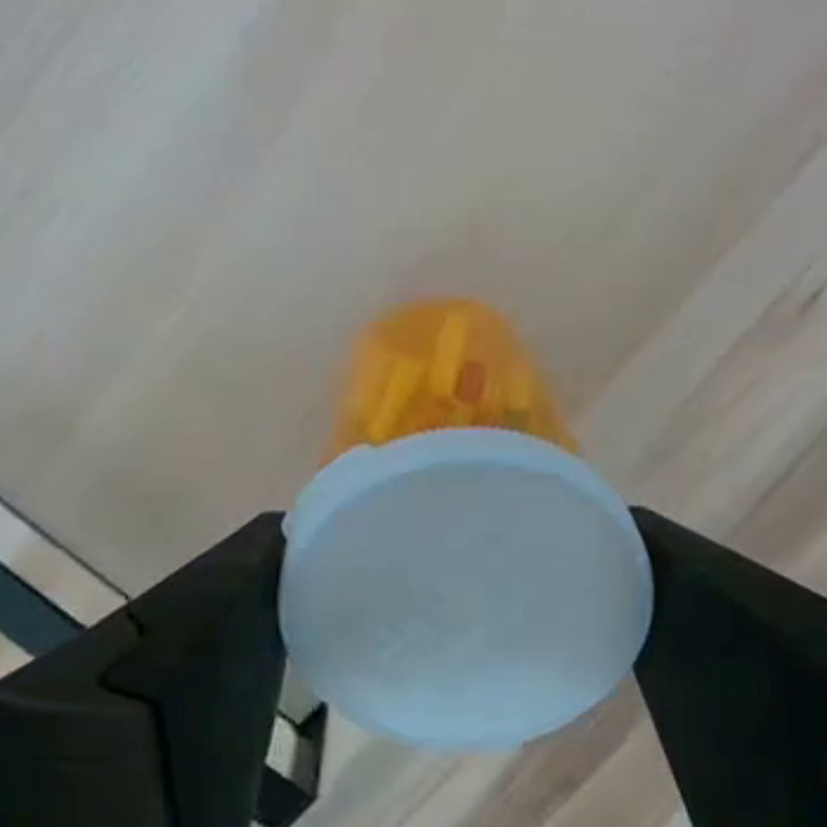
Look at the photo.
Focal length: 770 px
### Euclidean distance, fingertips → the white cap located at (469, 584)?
1.8 centimetres

